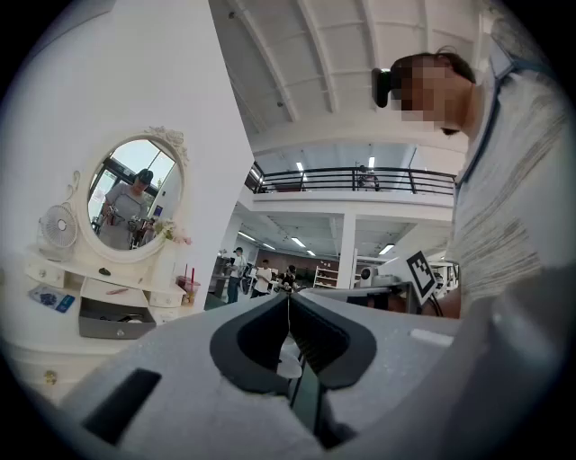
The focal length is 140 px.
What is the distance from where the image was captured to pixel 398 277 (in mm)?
140

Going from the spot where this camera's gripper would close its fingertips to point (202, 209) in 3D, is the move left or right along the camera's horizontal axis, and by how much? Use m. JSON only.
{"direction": "left", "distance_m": 0.564}

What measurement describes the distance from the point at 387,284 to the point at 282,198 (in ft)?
10.75

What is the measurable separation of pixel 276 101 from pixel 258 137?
154.4 cm

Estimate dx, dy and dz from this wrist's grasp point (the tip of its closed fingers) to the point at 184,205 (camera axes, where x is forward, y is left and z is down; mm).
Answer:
(561, 601, -175)

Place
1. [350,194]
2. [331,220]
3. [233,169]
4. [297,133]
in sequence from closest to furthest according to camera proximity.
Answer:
[233,169]
[350,194]
[331,220]
[297,133]

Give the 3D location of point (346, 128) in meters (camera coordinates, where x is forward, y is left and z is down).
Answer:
(3.483, -1.797, -3.023)

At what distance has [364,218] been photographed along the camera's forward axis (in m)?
2.50

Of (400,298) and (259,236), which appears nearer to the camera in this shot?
(400,298)

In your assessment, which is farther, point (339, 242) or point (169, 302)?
point (339, 242)

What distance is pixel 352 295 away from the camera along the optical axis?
4.84 inches

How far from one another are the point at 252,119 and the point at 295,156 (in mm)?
2110

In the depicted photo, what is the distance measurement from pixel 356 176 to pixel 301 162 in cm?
269.1

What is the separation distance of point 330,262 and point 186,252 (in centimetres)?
535.0

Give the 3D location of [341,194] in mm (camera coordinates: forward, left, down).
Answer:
(2695, -1123, -670)

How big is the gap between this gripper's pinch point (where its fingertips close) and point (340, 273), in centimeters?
240.7

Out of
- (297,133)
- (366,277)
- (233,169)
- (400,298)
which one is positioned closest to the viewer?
(400,298)

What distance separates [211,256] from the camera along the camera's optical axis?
0.92 meters

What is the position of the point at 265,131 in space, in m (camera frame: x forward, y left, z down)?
(4.662, 0.892, -3.729)

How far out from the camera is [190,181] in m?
0.68

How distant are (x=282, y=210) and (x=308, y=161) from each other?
2.97m

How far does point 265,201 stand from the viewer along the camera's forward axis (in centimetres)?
360.4

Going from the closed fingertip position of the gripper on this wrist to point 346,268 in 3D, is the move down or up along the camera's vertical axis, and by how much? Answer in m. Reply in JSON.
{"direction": "down", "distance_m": 0.672}

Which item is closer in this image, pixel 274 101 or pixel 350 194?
pixel 350 194

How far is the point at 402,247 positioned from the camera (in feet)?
10.21

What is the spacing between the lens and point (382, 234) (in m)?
3.53

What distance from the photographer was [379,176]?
3168 millimetres
